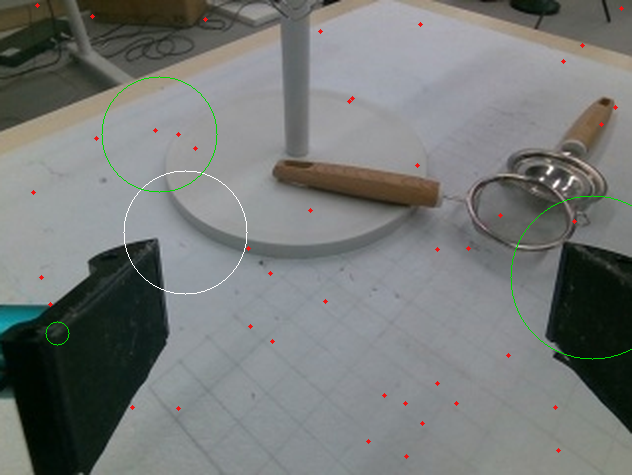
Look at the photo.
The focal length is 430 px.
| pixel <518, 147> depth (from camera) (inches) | 15.0 |
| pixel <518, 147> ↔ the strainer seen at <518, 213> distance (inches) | 3.6 |
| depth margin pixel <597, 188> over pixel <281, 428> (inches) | 4.4 |
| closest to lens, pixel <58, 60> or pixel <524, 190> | pixel <524, 190> |
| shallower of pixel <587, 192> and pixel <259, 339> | pixel <259, 339> |
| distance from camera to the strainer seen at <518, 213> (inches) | 12.7 |
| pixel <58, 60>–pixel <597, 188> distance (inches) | 82.2 |
